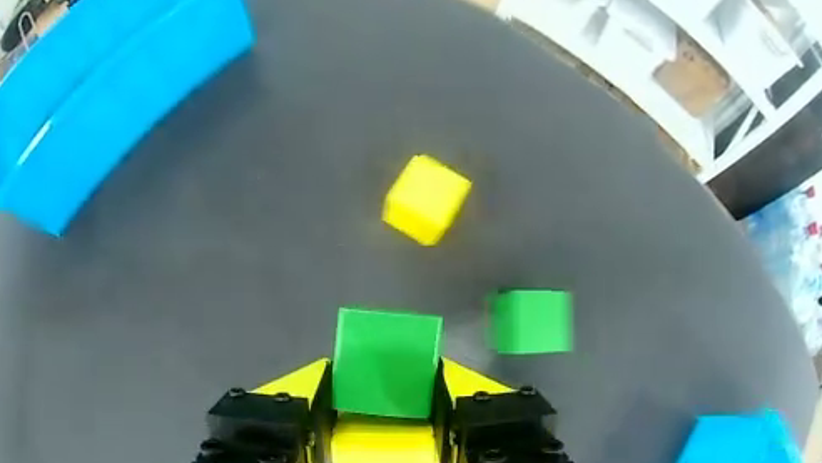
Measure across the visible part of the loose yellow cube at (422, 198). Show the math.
Real span ≈ 3.4 cm
Opposite edges: (395, 182), (455, 218)
Apparent span = sqrt((455 - 395)^2 + (218 - 182)^2) = 70 px
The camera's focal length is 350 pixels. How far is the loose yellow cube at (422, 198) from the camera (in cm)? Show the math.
Depth = focal length * real span / apparent span = 350 * 3.4 / 70 = 17.0 cm
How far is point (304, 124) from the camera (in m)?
0.209
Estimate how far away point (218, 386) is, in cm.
15.7
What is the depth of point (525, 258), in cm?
18.9
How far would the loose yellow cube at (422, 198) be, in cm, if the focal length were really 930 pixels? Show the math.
Depth = focal length * real span / apparent span = 930 * 3.4 / 70 = 45.2 cm
